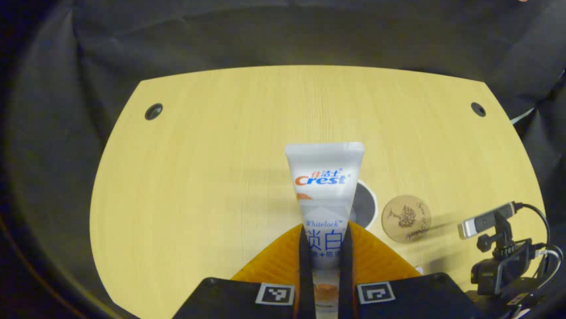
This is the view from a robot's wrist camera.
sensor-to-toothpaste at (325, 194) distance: 115 mm
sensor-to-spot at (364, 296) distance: 63 mm
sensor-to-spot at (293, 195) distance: 359 mm
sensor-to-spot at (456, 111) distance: 417 mm
